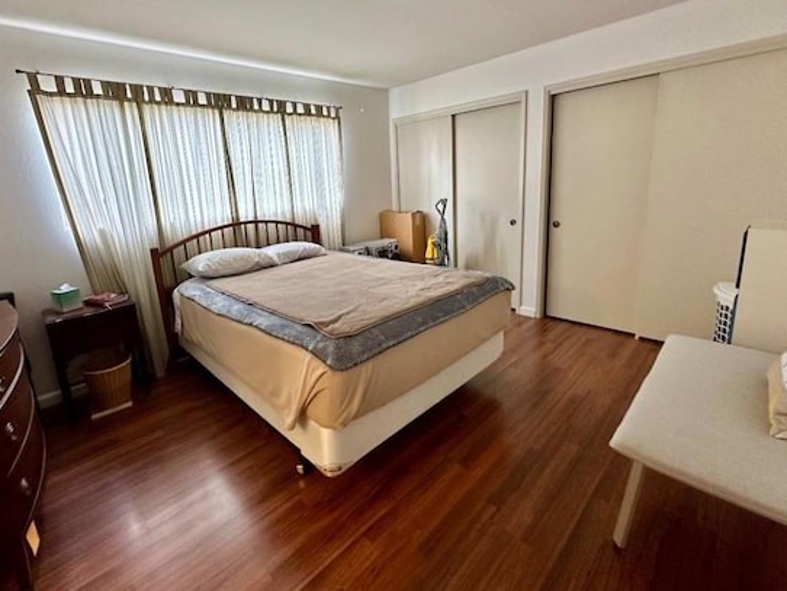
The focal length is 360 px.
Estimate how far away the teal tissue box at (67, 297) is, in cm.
232.6
